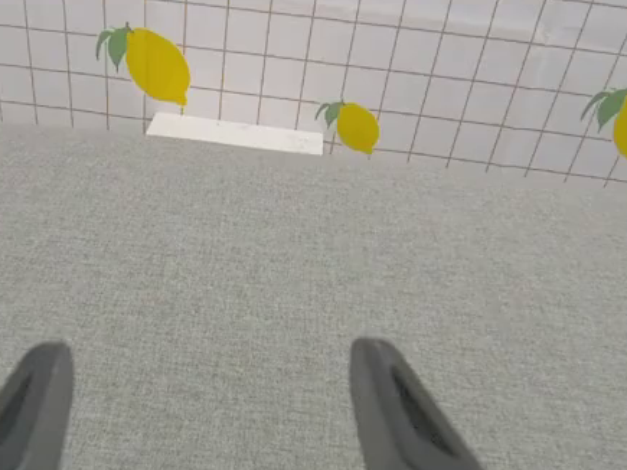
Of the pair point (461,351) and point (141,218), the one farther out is point (141,218).
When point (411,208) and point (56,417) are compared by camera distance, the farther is point (411,208).
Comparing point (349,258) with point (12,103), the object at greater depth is point (12,103).
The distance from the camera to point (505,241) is 35 cm.
